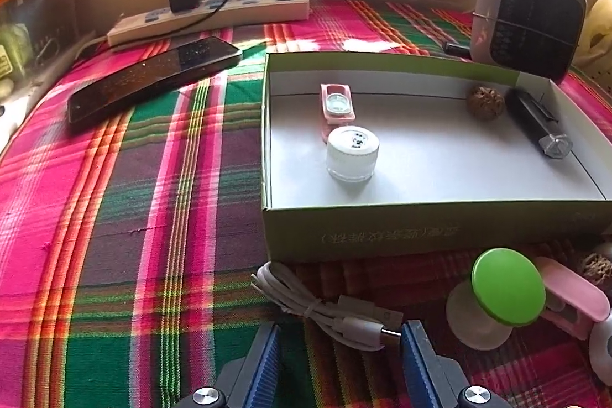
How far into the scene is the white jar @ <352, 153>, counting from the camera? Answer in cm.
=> ~16.4 cm
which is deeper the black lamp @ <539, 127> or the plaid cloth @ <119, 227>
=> The black lamp
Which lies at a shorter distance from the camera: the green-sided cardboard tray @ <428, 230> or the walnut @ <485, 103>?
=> The green-sided cardboard tray
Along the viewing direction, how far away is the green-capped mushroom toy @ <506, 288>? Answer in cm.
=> ~11.5 cm
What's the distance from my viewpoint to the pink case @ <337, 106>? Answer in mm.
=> ~184 mm
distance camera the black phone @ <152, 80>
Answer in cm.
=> ~22.4 cm
